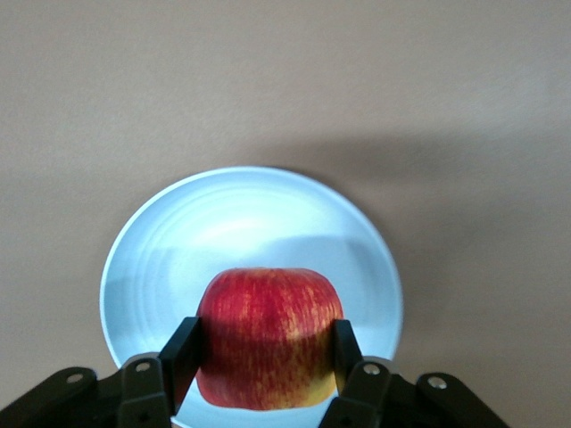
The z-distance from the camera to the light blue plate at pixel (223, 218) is 236mm.
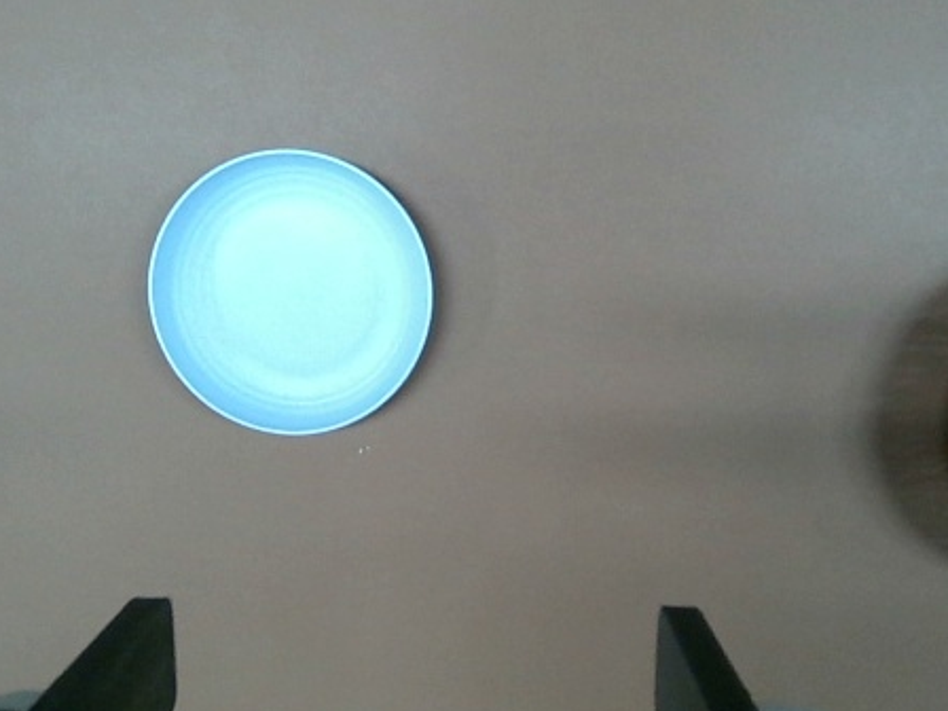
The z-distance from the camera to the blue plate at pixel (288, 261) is 585mm.
